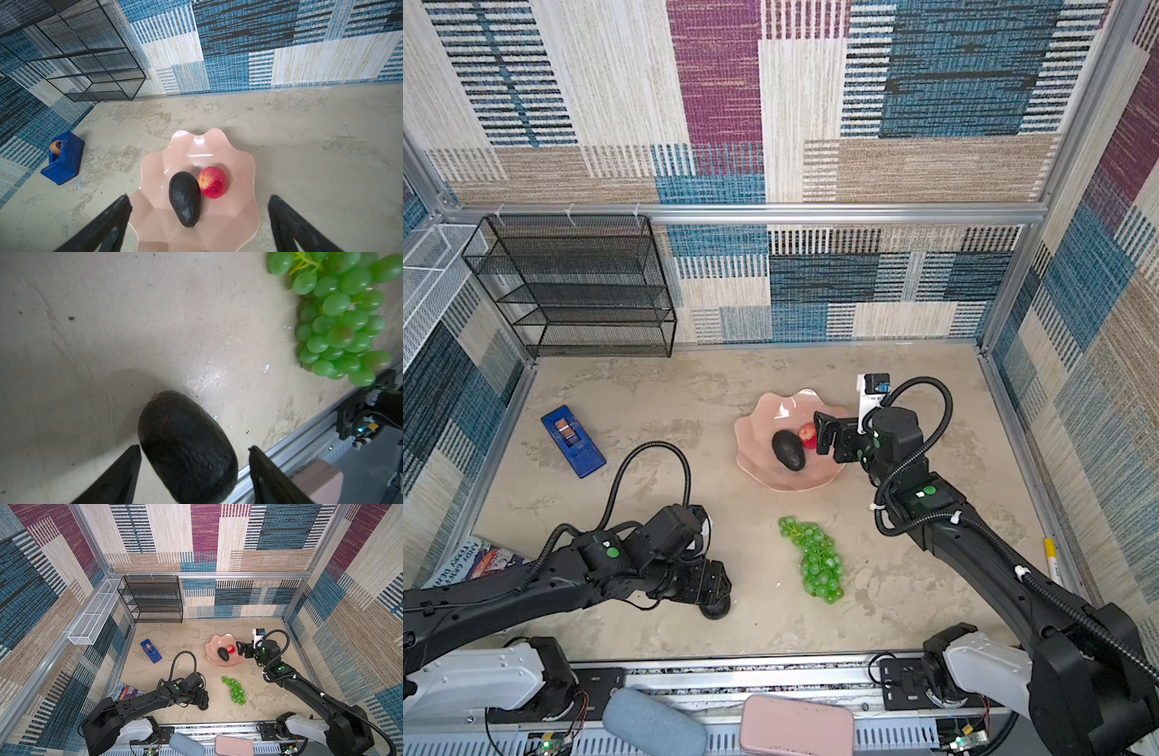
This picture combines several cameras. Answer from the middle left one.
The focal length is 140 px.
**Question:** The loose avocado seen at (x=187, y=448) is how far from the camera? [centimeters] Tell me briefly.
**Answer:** 8.0 cm.

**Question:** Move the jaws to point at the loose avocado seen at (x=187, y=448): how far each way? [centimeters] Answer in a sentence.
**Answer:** The offset is 0.5 cm to the left and 1.6 cm up.

